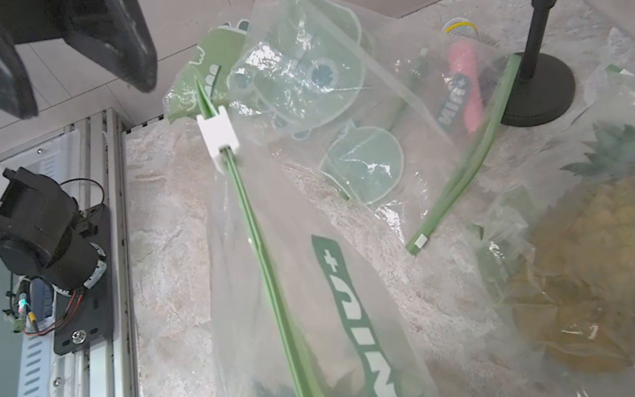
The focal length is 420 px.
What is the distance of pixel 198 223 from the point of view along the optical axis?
0.565 m

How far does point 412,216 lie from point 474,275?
0.318ft

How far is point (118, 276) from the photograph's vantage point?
1.762 ft

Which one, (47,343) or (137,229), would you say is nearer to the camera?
(47,343)

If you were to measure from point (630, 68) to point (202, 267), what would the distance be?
590 millimetres

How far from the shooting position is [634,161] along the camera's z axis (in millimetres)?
378

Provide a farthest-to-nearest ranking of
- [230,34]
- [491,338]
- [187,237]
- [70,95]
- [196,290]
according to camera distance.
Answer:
[70,95]
[230,34]
[187,237]
[196,290]
[491,338]

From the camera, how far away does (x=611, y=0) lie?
0.598m

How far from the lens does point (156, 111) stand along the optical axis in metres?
0.796

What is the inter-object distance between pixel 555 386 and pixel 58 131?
0.823m

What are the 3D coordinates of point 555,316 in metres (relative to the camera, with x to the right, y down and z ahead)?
(0.173, 0.081, 0.298)

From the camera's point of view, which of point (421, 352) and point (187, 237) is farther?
point (187, 237)

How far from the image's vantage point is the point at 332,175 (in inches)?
21.91

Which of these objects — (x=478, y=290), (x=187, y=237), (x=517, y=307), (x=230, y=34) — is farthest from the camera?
(x=230, y=34)

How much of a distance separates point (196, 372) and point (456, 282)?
292 millimetres

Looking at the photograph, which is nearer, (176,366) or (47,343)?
(176,366)

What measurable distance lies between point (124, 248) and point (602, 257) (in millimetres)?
546

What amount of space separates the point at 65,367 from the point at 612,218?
0.573 meters

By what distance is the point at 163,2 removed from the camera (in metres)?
0.679

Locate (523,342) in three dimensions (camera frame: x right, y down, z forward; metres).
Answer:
(0.196, 0.129, 0.387)

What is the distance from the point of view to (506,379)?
1.221 ft

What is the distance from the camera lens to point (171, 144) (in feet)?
2.208

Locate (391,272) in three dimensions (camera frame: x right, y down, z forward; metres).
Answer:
(0.082, 0.078, 0.462)
